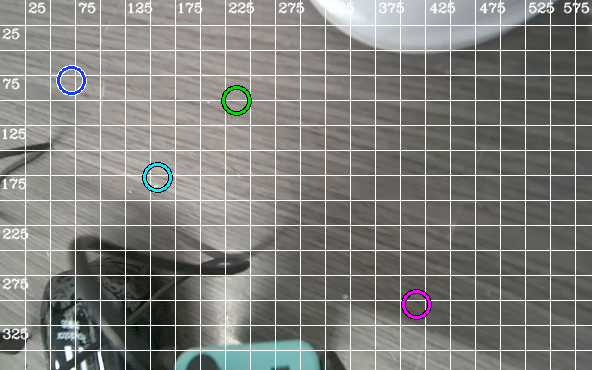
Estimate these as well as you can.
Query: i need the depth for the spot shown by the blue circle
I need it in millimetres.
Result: 137
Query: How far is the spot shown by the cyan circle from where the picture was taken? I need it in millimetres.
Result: 131
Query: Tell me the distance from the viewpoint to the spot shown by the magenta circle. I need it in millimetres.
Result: 110
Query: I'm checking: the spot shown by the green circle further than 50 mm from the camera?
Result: yep
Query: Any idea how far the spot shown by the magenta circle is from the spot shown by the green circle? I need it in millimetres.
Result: 93
